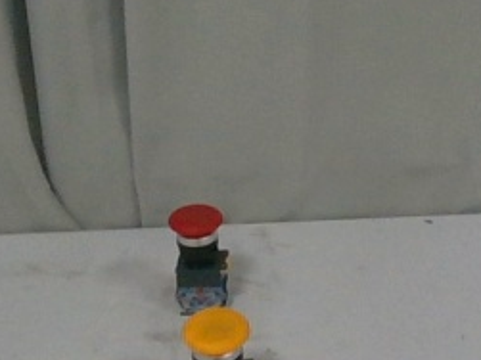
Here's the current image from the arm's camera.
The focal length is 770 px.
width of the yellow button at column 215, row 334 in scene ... 3.5 centimeters
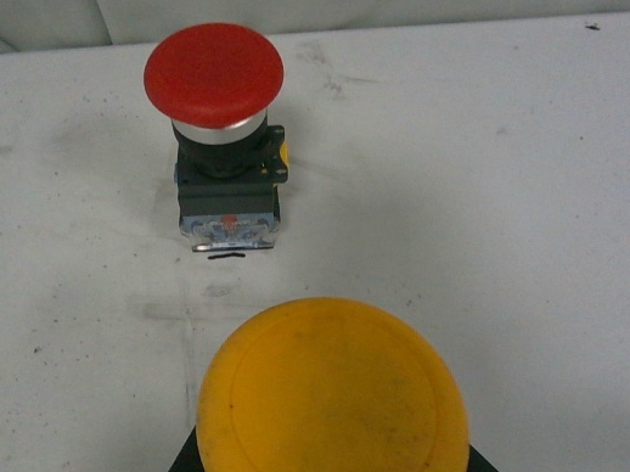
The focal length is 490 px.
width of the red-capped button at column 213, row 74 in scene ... 3.7 centimeters
